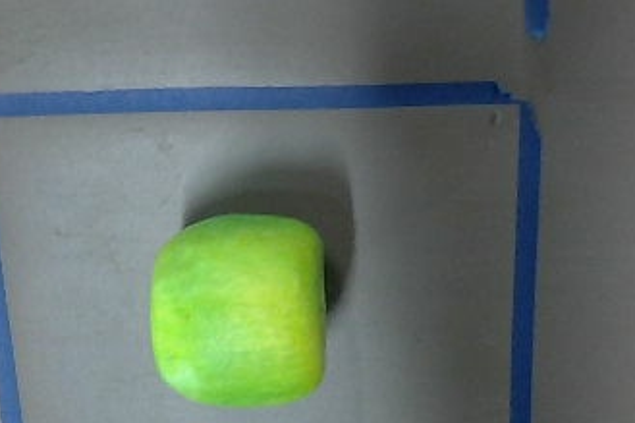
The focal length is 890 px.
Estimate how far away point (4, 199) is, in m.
0.393
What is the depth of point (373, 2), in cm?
36.9
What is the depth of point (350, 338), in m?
0.413
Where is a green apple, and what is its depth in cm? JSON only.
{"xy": [238, 304], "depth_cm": 33.2}
